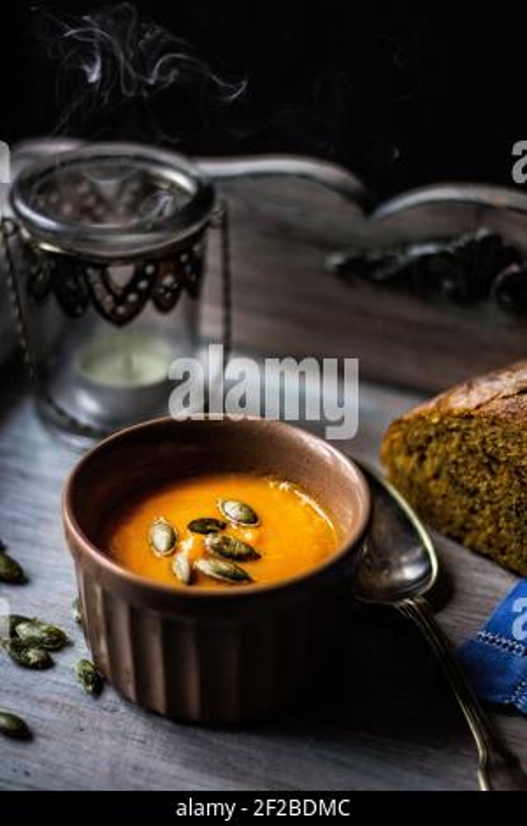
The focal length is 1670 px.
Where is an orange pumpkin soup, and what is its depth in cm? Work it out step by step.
Location: (222, 531)
Endpoints: (104, 535), (334, 528)
Span in pixels = √((334 − 104)² + (535 − 528)²) = 230 px
Real span ≈ 7.2 cm
Depth = focal length × real span ÷ span in pixels = 1670 × 7.2 ÷ 230 = 52.3 cm
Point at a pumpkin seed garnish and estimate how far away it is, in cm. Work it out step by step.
Location: (222, 570)
Endpoints: (194, 563), (252, 579)
Span in pixels = √((252 − 194)² + (579 − 563)²) = 60 px
Real span ≈ 1.8 cm
Depth = focal length × real span ÷ span in pixels = 1670 × 1.8 ÷ 60 = 50.1 cm
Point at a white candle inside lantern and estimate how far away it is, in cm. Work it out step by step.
Location: (125, 375)
Endpoints: (81, 382), (167, 369)
Span in pixels = √((167 − 81)² + (382 − 369)²) = 87 px
Real span ≈ 3.3 cm
Depth = focal length × real span ÷ span in pixels = 1670 × 3.3 ÷ 87 = 63.3 cm
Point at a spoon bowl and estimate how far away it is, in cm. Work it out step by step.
Location: (382, 556)
Endpoints: (387, 482), (399, 601)
Span in pixels = √((399 − 387)² + (601 − 482)²) = 120 px
Real span ≈ 4.0 cm
Depth = focal length × real span ÷ span in pixels = 1670 × 4.0 ÷ 120 = 55.7 cm
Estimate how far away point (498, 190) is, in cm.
60.5
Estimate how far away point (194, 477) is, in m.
0.55
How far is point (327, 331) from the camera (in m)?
0.66
